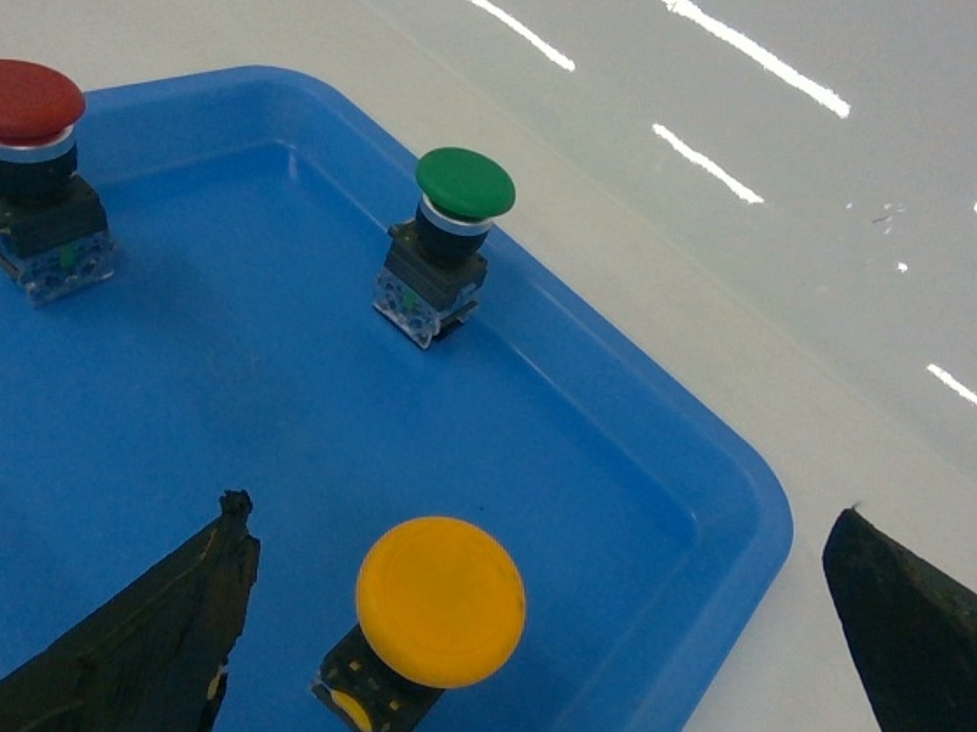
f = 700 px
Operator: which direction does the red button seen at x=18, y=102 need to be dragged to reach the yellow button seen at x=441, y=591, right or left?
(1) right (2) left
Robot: 1
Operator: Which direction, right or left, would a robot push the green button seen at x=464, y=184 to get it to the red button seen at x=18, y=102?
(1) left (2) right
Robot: 1
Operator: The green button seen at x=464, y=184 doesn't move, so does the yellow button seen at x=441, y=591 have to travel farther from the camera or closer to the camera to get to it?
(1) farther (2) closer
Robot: 1
